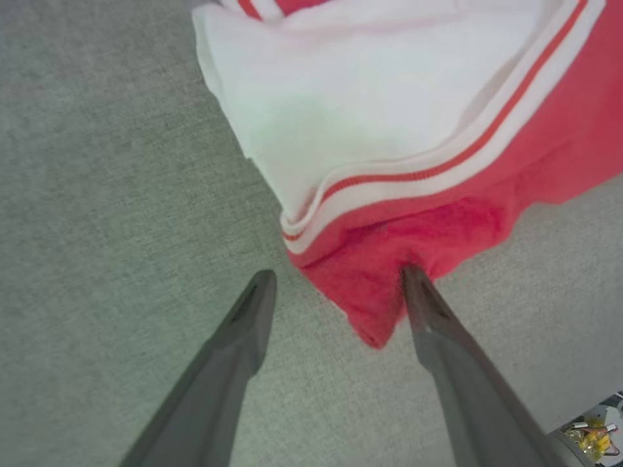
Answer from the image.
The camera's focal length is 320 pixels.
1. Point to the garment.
(611, 96)
